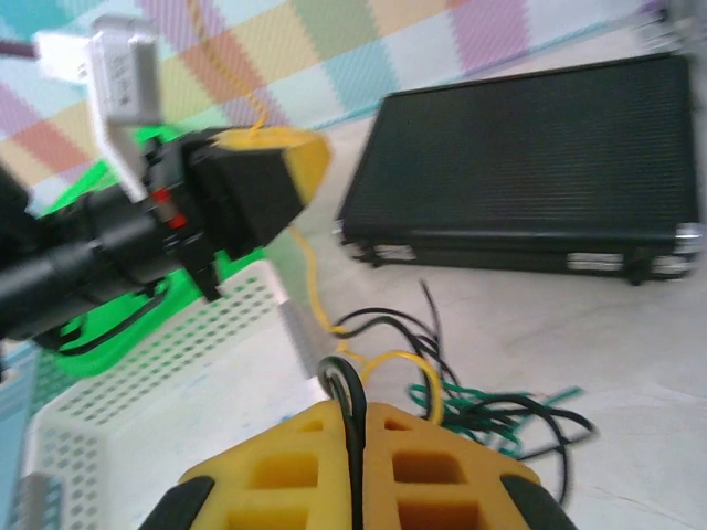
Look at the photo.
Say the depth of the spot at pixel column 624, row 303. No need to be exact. It's roughly 0.35 m from the lens.
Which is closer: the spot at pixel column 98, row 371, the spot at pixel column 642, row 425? The spot at pixel column 642, row 425 is in front.
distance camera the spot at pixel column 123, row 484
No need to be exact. Around 0.45 m.
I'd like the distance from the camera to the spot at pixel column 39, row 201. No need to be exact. 0.82 m, roughly.
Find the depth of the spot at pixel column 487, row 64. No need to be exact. That's 0.59 m.
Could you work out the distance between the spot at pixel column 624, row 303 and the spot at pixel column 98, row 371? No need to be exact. Looks like 0.47 m.
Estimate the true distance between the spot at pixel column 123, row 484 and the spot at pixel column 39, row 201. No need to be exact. Approximately 0.63 m.
